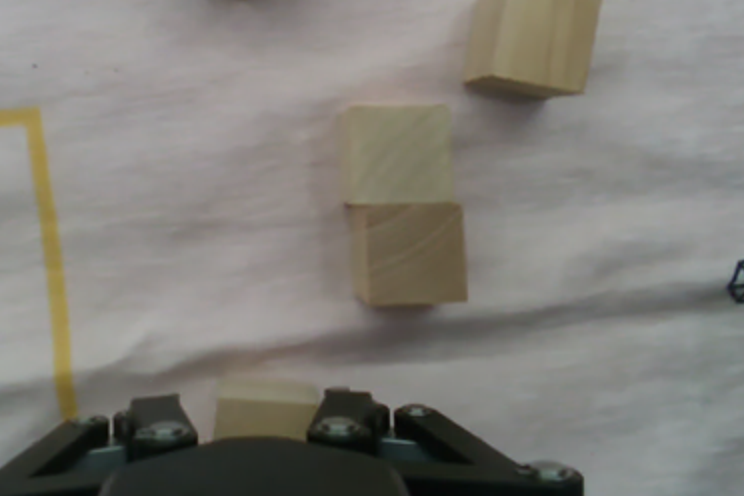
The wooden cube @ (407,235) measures 3.4 centimetres across.
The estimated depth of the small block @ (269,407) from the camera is 27.0 centimetres.
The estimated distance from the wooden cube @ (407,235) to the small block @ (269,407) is 6.6 centimetres.
